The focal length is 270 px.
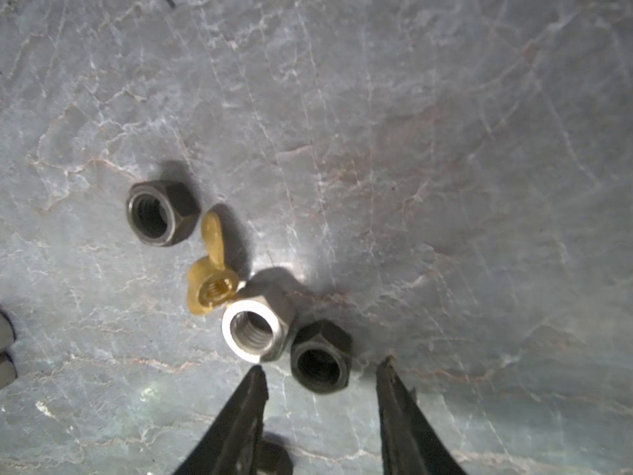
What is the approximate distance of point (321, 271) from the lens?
0.10m

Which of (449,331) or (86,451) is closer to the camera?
(449,331)

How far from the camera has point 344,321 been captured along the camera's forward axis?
0.328 feet

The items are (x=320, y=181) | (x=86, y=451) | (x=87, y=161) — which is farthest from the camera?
(x=86, y=451)

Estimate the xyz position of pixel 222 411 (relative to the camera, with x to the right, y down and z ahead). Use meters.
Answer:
(-0.025, 0.044, 0.075)

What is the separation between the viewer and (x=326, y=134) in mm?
83

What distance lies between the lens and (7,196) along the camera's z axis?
0.12 meters

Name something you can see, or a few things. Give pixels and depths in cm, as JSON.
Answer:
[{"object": "brass wing nut", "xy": [213, 284], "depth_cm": 9.7}, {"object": "black hex nut", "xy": [319, 357], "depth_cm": 10.2}, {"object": "silver nut", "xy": [254, 329], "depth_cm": 10.8}]

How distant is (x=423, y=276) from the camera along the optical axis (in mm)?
89

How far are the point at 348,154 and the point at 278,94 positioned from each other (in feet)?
0.09

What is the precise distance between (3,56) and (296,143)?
12.4 centimetres

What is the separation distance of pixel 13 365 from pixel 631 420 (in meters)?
0.28

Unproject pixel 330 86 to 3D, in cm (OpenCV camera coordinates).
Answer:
(0.4, -4.3, 7.9)

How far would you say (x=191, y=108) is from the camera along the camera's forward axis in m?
0.09

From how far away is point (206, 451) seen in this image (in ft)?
0.21

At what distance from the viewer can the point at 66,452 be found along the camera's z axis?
0.560 ft

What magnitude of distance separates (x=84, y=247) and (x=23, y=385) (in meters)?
0.11

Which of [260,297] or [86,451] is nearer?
[260,297]
